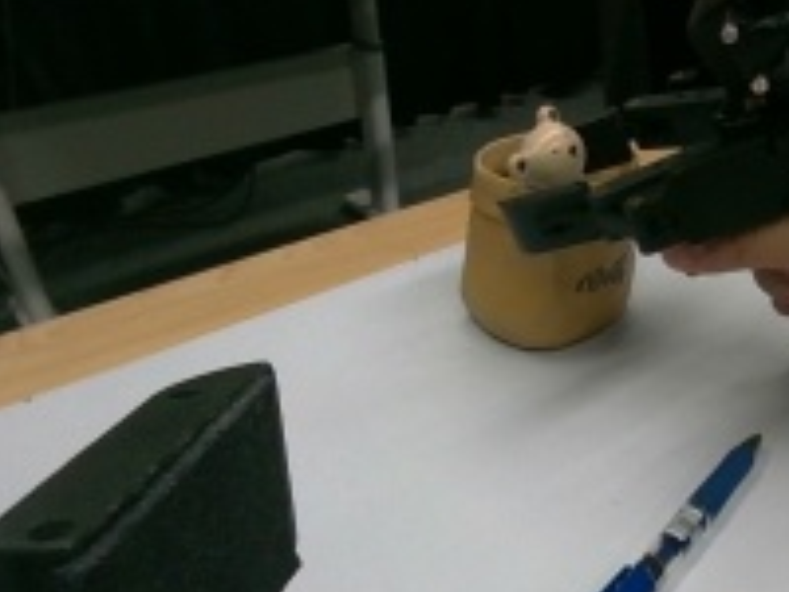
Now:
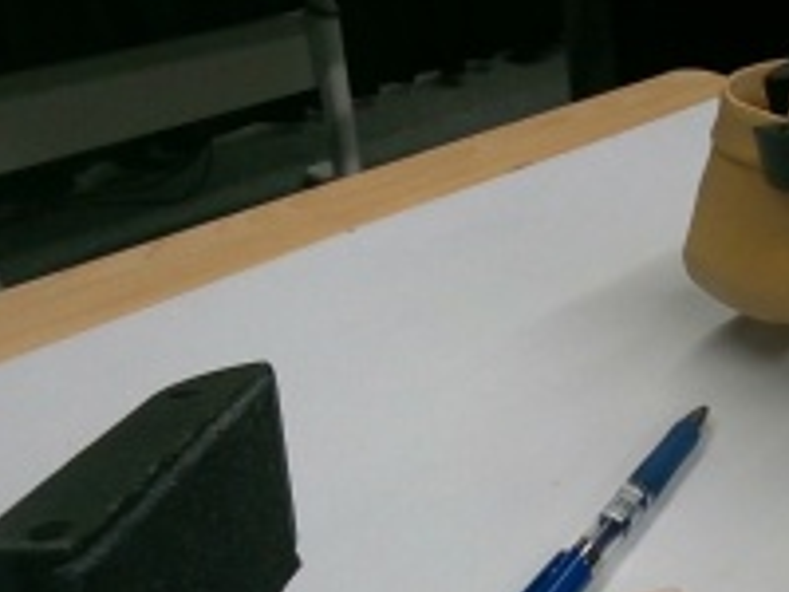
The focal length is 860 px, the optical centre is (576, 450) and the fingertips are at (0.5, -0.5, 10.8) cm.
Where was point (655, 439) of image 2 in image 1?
[712, 464]
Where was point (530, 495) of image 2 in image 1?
[591, 513]
